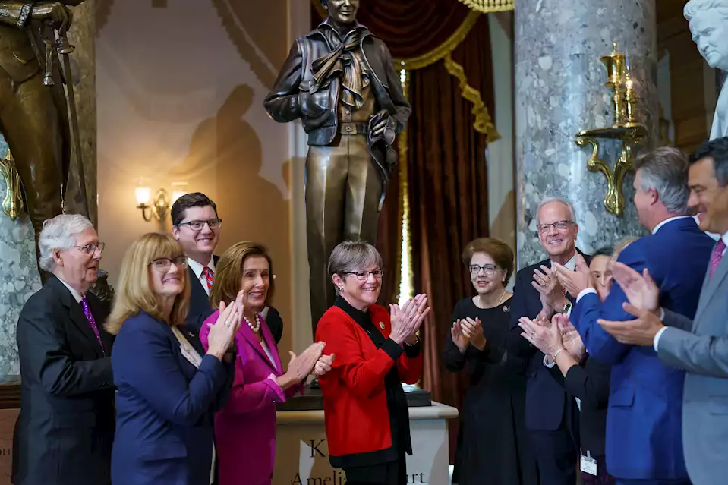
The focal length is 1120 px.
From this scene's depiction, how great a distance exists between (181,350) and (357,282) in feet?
3.25

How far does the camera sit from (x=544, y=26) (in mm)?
6141

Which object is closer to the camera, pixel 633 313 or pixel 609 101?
pixel 633 313

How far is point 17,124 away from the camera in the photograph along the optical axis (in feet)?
16.0

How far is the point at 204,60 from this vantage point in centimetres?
949

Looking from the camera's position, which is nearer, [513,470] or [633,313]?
[633,313]

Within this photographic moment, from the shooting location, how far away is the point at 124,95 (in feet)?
30.6

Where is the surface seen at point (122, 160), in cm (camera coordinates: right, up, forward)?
(-199, 68, 926)

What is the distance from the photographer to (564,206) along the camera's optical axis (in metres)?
4.50

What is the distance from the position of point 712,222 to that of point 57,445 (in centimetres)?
221

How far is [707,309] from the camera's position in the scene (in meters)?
2.98

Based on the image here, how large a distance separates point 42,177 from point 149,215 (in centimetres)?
431

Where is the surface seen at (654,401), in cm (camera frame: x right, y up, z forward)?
(84, -46, 326)

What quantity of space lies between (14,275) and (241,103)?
3874 millimetres

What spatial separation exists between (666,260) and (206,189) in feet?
21.4

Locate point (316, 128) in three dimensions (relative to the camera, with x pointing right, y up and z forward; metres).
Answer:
(-0.25, 0.59, 5.78)

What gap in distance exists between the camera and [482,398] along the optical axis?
190 inches

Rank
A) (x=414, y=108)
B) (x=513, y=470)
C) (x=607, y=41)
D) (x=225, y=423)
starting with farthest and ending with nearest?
(x=414, y=108) > (x=607, y=41) > (x=513, y=470) > (x=225, y=423)

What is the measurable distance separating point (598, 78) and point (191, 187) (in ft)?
13.9

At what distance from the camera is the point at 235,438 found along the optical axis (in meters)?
3.92

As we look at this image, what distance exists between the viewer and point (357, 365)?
13.8 feet

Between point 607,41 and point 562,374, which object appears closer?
point 562,374

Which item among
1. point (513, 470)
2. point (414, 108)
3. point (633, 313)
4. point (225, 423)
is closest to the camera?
point (633, 313)
